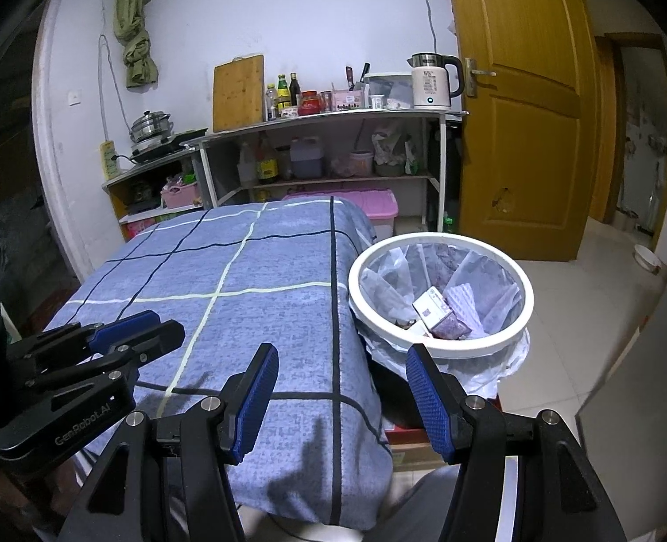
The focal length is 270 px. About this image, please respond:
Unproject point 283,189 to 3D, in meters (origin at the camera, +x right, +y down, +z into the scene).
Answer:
(-0.276, -0.447, 1.431)

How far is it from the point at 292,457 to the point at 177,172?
1492mm

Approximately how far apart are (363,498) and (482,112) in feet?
4.238

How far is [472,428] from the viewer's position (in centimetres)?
6.2

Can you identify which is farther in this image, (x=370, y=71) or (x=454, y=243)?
(x=370, y=71)

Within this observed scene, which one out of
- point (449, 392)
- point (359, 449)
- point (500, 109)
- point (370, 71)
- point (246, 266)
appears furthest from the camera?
point (370, 71)

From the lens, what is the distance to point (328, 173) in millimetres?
1335

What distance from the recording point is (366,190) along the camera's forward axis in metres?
1.305

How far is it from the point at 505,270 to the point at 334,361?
28.5 centimetres

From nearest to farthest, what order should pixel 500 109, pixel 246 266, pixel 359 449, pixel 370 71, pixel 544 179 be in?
pixel 359 449
pixel 246 266
pixel 500 109
pixel 544 179
pixel 370 71

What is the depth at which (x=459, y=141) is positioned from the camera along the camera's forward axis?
1087 mm

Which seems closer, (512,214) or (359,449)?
(359,449)

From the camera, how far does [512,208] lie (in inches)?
43.23

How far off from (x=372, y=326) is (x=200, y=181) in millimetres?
1132

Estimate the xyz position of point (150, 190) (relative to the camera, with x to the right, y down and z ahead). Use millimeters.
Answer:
(-1033, -463, 1241)

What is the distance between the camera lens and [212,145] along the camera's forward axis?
1.104 metres

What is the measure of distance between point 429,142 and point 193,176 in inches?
45.99

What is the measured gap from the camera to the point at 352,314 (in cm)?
30.9

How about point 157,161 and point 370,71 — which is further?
point 370,71

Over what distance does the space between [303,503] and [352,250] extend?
368 mm

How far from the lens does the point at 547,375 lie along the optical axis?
658mm

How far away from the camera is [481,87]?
2.733 ft

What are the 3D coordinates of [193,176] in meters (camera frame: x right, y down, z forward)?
(-0.649, -0.445, 1.093)
